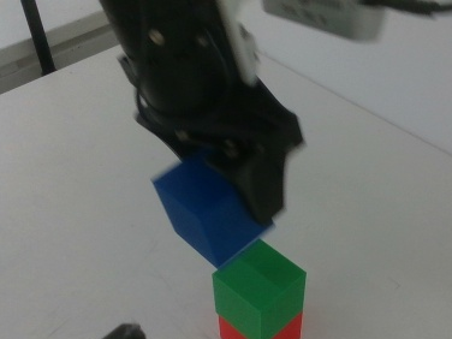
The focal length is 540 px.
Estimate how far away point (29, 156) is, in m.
0.620
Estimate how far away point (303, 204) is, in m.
0.601
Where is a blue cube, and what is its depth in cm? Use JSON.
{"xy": [212, 221], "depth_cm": 32.7}
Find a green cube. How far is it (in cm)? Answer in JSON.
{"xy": [260, 280], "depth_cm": 40.3}
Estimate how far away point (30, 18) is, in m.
0.764
